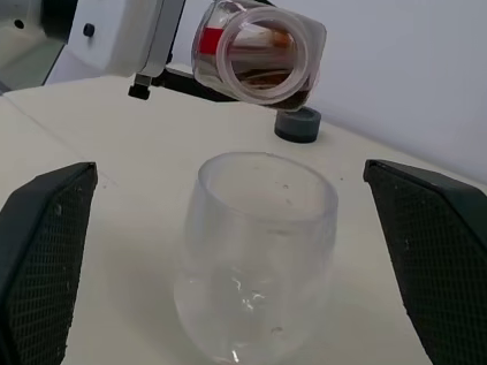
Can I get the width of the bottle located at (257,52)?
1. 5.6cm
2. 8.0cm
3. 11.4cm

1.

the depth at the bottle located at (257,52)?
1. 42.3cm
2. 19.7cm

2.

